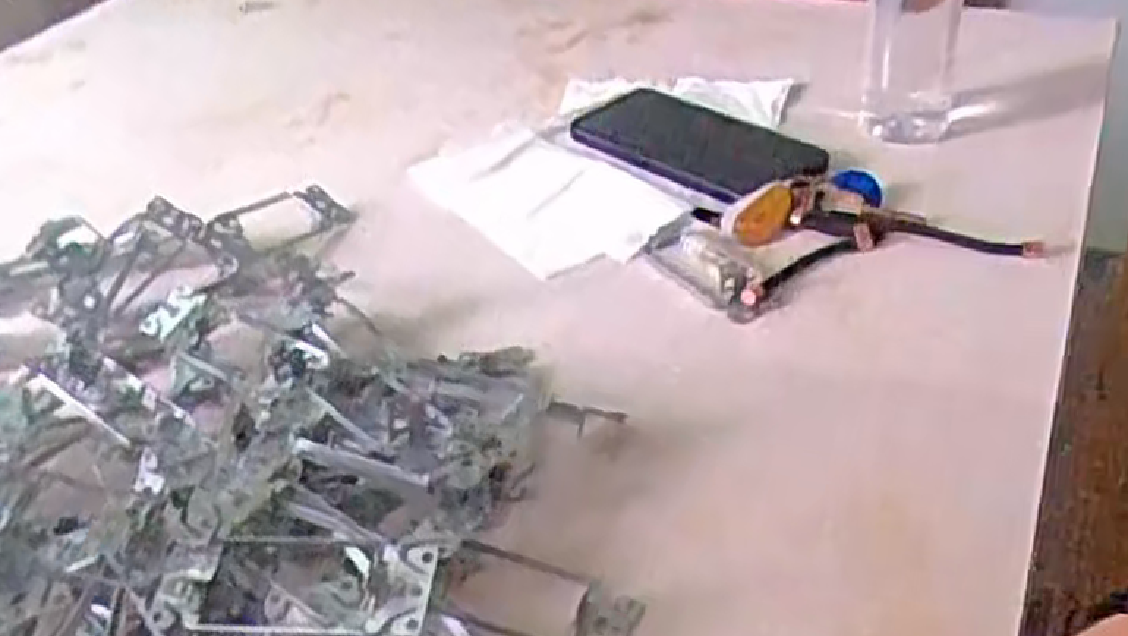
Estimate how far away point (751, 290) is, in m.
0.615
